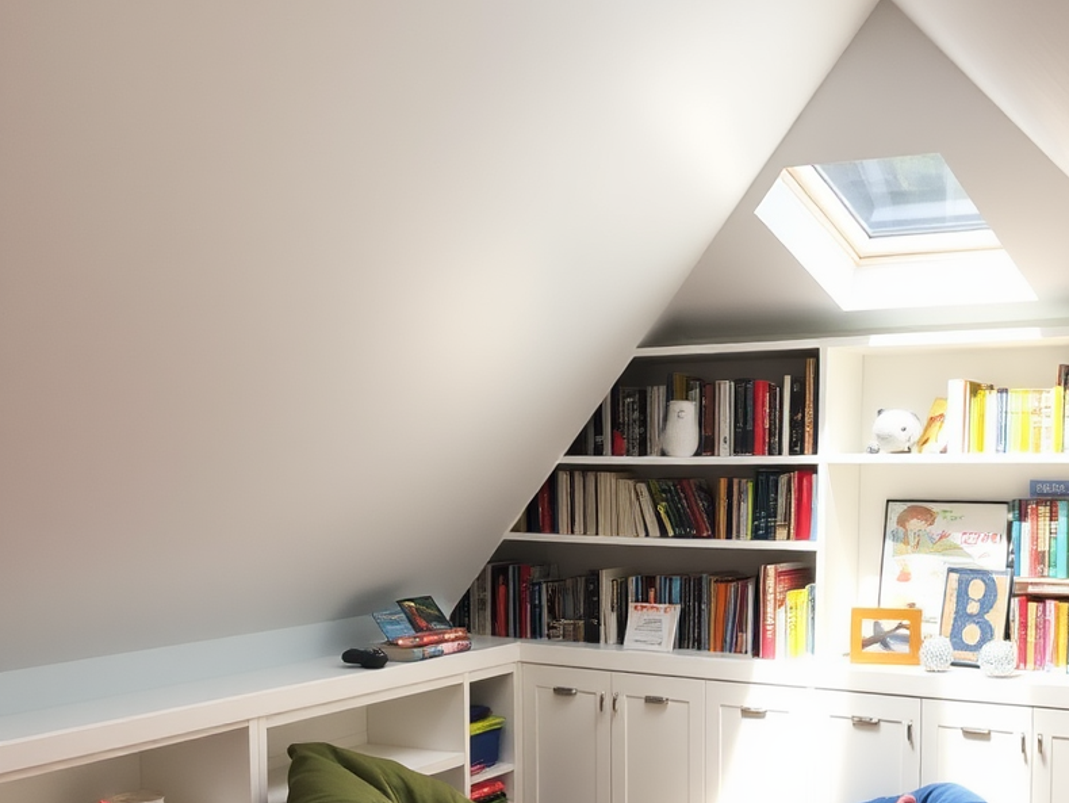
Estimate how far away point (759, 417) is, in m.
5.094
